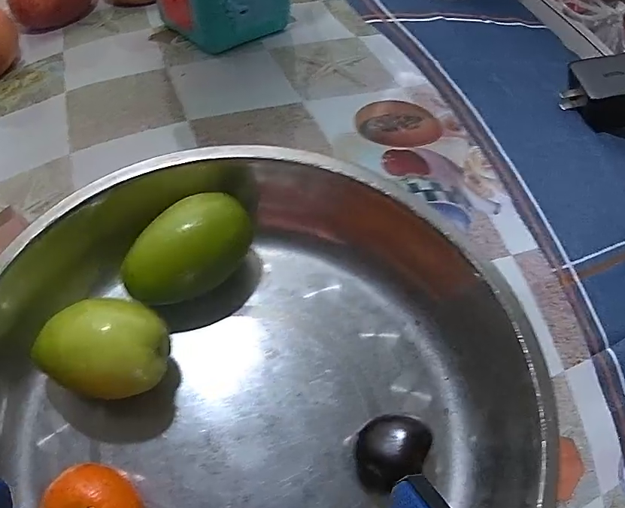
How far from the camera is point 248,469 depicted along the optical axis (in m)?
0.157

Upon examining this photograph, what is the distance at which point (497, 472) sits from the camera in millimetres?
153

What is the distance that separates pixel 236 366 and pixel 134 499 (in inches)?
2.64

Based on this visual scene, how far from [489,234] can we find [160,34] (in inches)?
9.91

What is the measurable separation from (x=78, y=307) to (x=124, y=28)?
252mm

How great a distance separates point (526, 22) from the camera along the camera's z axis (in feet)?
1.251

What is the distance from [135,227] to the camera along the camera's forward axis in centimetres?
18.8

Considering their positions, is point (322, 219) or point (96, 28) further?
point (96, 28)

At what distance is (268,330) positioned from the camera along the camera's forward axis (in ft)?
0.613

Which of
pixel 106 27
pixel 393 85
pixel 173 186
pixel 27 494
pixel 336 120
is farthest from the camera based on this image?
pixel 106 27

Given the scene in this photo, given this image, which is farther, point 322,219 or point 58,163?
point 58,163

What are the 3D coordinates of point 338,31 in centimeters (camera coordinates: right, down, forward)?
(2.7, -16.3, 31.1)

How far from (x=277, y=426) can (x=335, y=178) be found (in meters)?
0.103

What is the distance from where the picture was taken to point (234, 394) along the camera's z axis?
0.561ft

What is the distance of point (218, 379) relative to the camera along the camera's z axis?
0.569 feet

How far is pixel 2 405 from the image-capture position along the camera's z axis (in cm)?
14.5

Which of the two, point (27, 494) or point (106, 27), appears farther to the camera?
point (106, 27)

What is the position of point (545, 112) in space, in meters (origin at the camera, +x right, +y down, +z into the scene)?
(0.175, -0.109, 0.298)

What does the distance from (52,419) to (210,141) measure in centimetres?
15.9

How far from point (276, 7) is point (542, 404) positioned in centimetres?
27.4

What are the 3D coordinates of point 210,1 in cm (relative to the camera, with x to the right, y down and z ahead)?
(-5.0, -15.7, 24.8)

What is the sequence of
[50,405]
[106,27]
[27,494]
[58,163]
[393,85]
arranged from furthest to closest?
[106,27]
[393,85]
[58,163]
[50,405]
[27,494]

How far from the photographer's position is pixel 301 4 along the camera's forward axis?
331 millimetres
